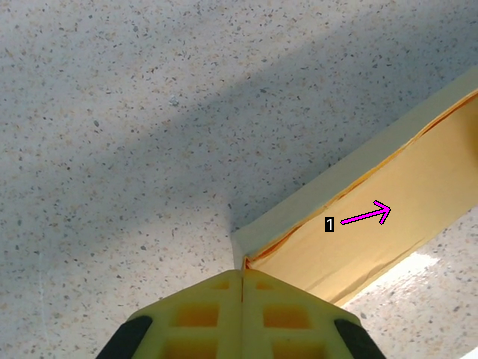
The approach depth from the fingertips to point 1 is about 4.8 inches.
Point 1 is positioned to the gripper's right.
